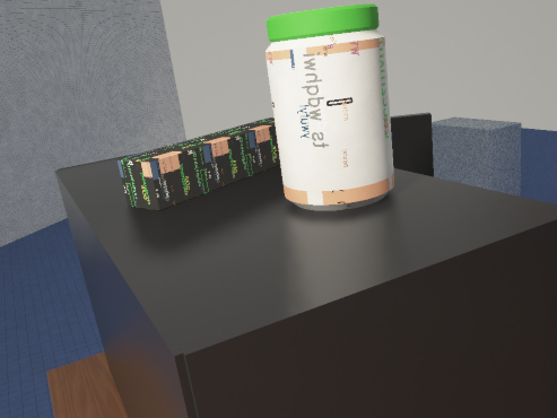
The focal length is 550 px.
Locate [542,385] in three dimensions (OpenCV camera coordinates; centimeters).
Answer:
(15.7, 10.5, 31.4)

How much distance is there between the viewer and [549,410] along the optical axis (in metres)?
0.32

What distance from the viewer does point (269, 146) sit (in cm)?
49.9

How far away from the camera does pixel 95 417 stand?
62.4cm

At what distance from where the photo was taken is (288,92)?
13.37 inches

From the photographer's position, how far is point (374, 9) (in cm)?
33.5

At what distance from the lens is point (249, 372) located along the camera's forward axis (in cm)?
22.1

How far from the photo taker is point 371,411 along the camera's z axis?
0.26 metres

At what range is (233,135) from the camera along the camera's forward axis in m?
0.47

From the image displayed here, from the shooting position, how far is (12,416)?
1.96m
